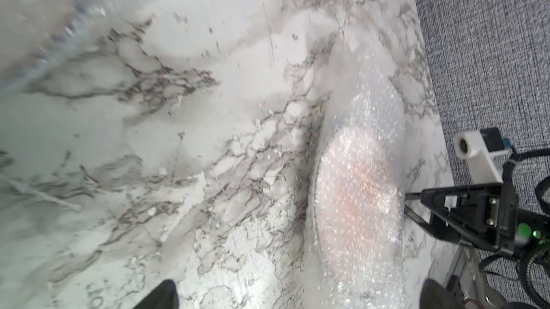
1. How big is the sideways gap from the hand to the bubble wrap located at (x=353, y=240), and which way? Reply in plain English.
The lateral move that lines the hand up with the bubble wrap located at (x=353, y=240) is 0.065 m right.
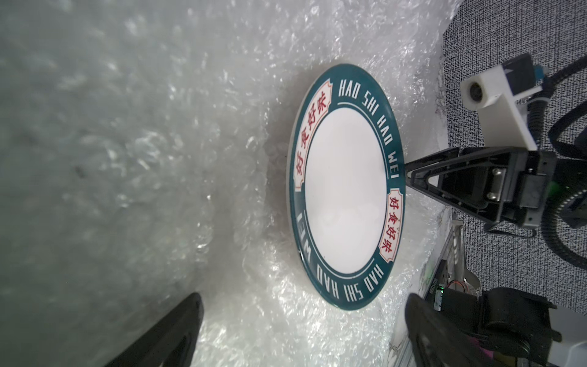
2. How big is the sideways gap from the hand to the bubble wrap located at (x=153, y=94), and which way? Reply in plain English.
The lateral move that lines the hand up with the bubble wrap is 0.059 m left.
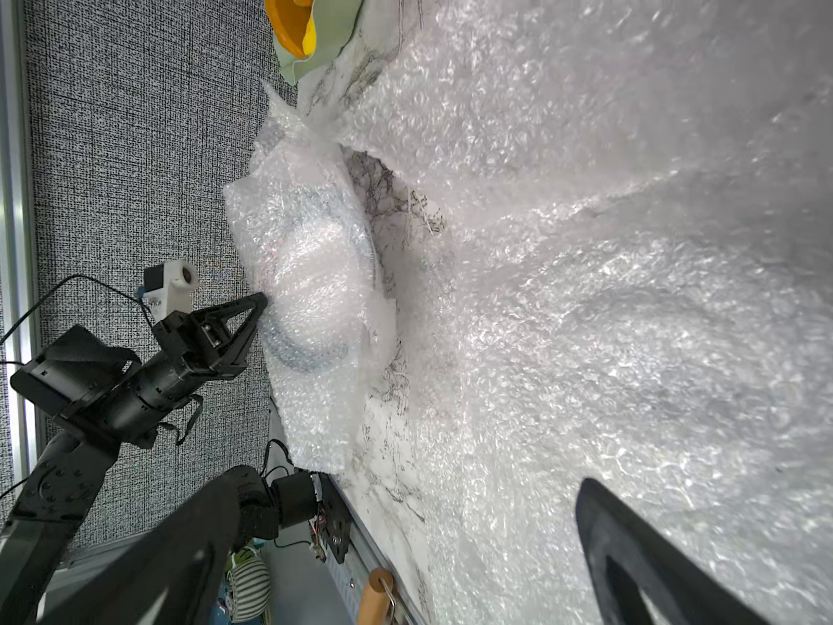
3. How big is the sideways gap from the hand to the bubble wrap located at (x=659, y=333), and which way? Reply in plain English.
The lateral move that lines the hand up with the bubble wrap located at (x=659, y=333) is 0.123 m right.
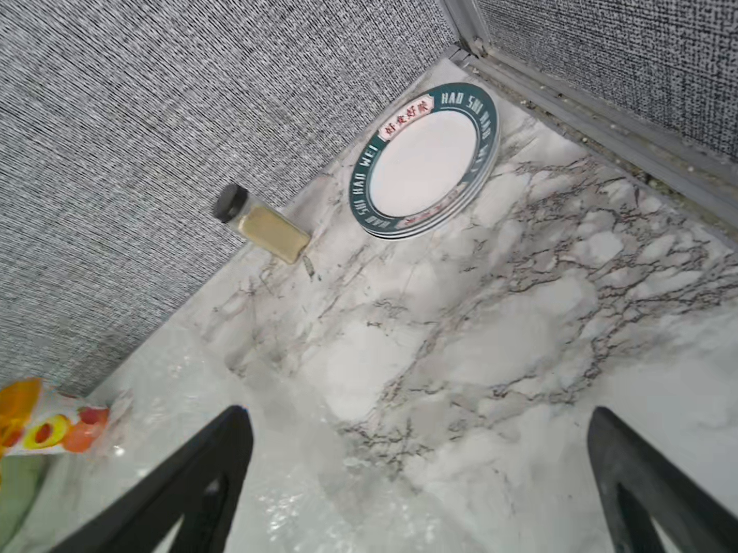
4. How big is the sideways gap from the hand to the small jar, and which way? Reply in plain English.
The lateral move that lines the hand up with the small jar is 0.197 m left.
